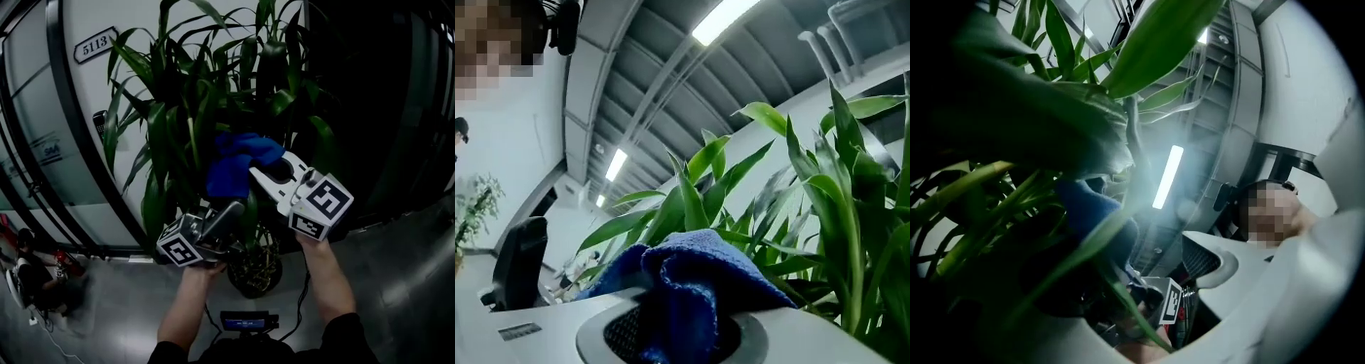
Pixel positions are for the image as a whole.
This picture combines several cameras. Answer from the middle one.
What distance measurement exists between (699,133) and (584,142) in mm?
2255

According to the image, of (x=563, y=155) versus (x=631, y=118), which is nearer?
(x=631, y=118)

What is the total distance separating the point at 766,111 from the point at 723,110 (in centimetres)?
179.8

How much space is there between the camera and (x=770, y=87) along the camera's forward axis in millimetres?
1451

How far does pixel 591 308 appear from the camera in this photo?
54mm

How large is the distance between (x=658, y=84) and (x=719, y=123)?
938mm

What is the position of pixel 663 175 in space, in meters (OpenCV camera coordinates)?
(-0.401, -0.142, 3.215)

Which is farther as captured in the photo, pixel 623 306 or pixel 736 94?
pixel 736 94

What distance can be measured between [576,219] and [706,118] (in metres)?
5.499

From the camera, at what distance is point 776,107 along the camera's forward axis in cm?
151.2

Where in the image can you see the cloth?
(687, 291)

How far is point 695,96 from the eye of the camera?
6.033 ft

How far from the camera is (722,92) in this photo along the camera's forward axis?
1.709 m

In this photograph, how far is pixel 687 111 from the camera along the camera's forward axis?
2.036 m

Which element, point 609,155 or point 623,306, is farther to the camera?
point 609,155

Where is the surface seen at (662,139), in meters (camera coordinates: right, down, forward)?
(-0.347, -0.738, 2.547)

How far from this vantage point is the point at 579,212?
483.1 cm

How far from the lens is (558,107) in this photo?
2.446 m
